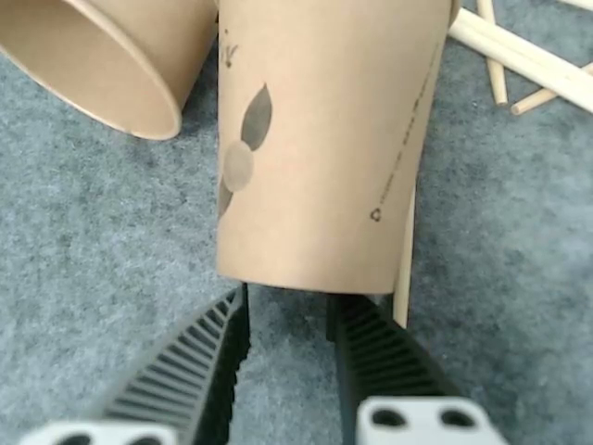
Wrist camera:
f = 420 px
<question>Which of the two, point (x=157, y=367) or point (x=524, y=161), is further from the camera?</question>
<answer>point (x=524, y=161)</answer>
<question>Which of the two, point (x=564, y=401) or point (x=129, y=383), is further from the camera?</question>
<answer>point (x=564, y=401)</answer>
<question>How far into the scene is point (x=403, y=32), counting from the camera?</question>
<answer>~8.9 cm</answer>
